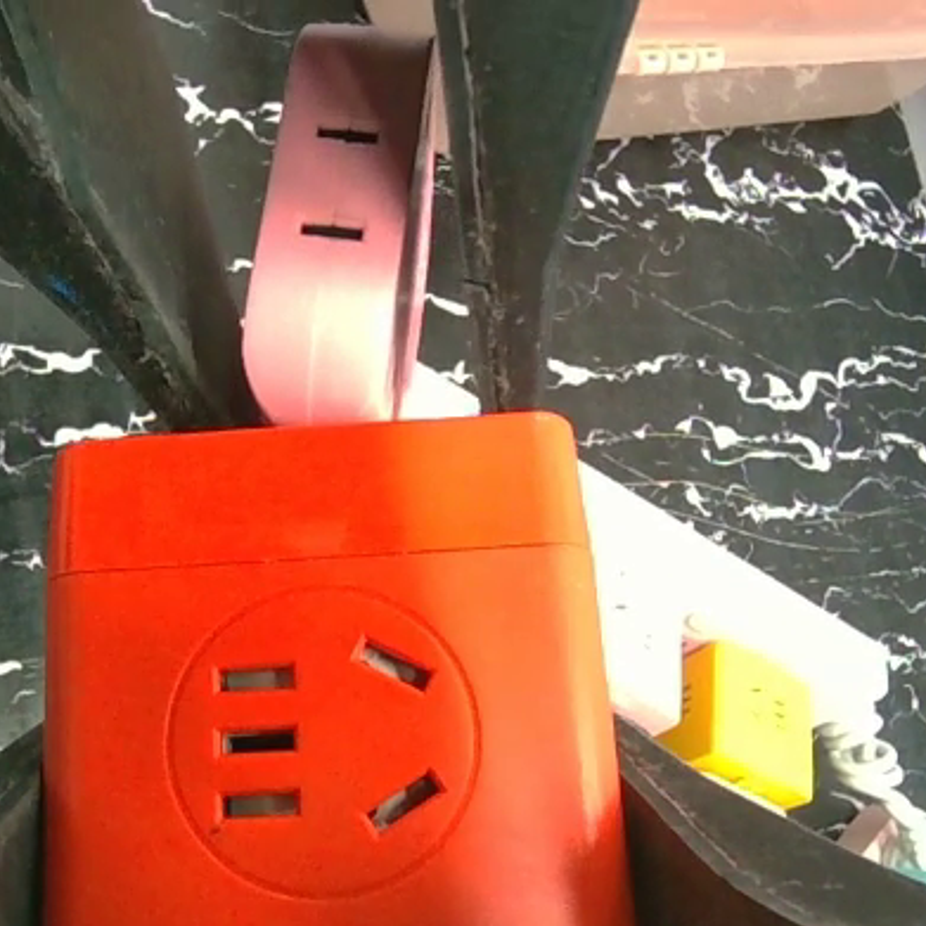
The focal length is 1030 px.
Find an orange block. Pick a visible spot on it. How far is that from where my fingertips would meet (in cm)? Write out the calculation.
Where the fingertips would meet: at (339, 710), depth ≈ 14.9 cm
Orange block: at (332, 806), depth ≈ 10.2 cm
Ahead = object depth - fingertip depth = 10.2 - 14.9 = -4.7 cm
Right of the fingertips ≈ 0.0 cm
Down from the fingertips ≈ 0.4 cm
Straight-line distance = √(ahead² + right² + down²) = √((-4.7)² + 0.0² + 0.4²) = 4.7 cm
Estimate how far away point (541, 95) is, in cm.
9.1
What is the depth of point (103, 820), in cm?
10.3
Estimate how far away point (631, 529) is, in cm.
44.9
